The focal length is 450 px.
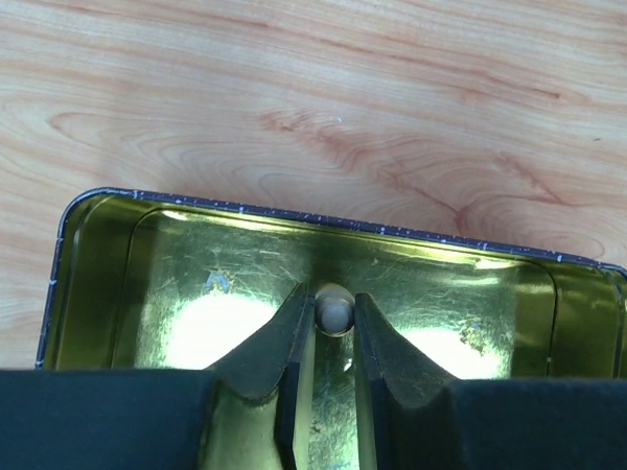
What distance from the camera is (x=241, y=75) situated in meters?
0.185

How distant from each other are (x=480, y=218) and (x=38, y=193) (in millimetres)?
177

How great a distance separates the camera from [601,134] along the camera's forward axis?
0.182m

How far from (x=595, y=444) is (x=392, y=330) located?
2.87 inches

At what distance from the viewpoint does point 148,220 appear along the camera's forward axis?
17.6 centimetres

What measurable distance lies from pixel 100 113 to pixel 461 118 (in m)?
0.146

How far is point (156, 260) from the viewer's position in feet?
0.581

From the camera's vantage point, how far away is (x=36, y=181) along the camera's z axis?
184mm

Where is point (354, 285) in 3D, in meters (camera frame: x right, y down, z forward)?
(0.016, 0.020, 0.176)

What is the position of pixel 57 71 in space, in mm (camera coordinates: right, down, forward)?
(-102, -66, 186)

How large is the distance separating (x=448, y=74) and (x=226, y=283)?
12.4 cm

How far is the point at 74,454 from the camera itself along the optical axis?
0.031 meters

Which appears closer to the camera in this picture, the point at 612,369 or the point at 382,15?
the point at 612,369

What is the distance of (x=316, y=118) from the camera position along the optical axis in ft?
0.603

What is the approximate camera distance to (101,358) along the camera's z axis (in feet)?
0.532

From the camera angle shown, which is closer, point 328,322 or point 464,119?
point 328,322

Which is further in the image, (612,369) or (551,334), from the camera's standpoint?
(551,334)

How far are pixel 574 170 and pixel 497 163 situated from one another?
32 mm

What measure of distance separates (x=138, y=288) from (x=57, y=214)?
0.148 feet

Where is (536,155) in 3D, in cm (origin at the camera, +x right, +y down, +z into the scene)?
(9.2, -3.3, 18.2)

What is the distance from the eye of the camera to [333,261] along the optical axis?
17.6 cm
